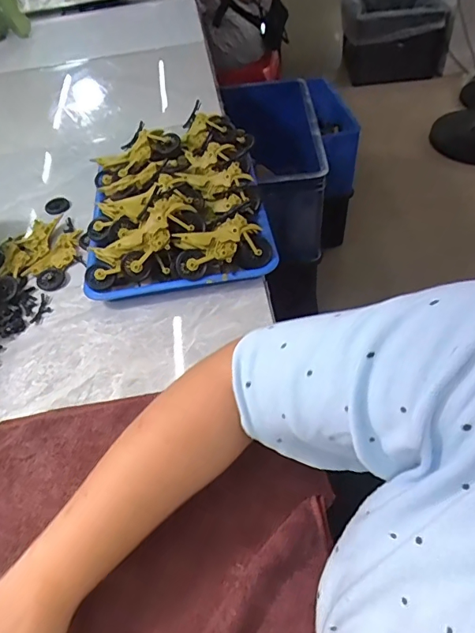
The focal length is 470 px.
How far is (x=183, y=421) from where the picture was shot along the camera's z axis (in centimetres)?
35.5

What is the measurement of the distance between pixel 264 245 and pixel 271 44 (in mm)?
1672

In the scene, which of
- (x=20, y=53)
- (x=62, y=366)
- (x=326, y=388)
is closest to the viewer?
(x=326, y=388)

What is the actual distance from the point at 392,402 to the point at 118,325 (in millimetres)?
405

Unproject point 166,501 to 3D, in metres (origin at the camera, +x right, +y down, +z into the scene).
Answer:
(-0.053, 0.138, 0.348)

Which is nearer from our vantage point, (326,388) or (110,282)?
(326,388)

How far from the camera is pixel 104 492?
344 mm

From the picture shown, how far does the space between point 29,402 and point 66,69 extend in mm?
1099

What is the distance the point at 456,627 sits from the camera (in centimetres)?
22.4

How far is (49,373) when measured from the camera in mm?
548

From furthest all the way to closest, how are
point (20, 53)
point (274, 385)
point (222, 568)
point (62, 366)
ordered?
point (20, 53), point (62, 366), point (222, 568), point (274, 385)

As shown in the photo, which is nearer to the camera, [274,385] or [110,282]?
[274,385]

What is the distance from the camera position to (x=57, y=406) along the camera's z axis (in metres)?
0.519

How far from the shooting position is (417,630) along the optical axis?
247mm

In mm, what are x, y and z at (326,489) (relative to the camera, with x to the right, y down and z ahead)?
(81, 158, 427)

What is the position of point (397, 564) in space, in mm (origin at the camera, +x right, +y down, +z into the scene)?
(92, 143, 269)

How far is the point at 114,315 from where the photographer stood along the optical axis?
0.601 m

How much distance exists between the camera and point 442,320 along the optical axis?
0.242m

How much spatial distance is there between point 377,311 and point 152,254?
37.7 centimetres

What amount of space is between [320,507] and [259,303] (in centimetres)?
26.7

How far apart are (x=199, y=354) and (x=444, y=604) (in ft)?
1.202

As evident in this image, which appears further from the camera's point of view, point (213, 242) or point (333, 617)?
point (213, 242)

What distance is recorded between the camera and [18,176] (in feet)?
2.812
